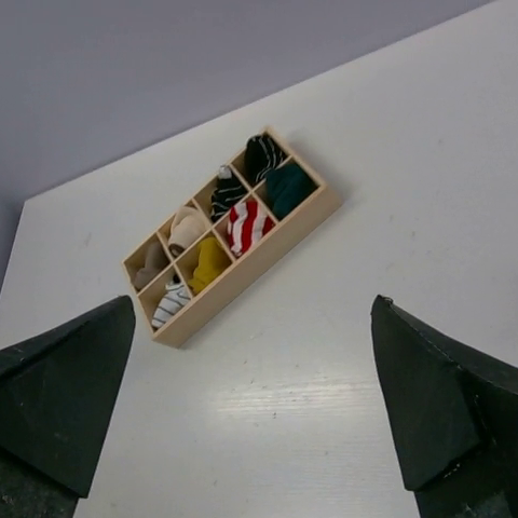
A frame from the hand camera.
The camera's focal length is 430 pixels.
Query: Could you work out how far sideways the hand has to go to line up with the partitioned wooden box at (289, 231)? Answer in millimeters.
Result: 34 mm right
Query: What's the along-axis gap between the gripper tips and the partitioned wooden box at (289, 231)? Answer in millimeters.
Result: ~297 mm
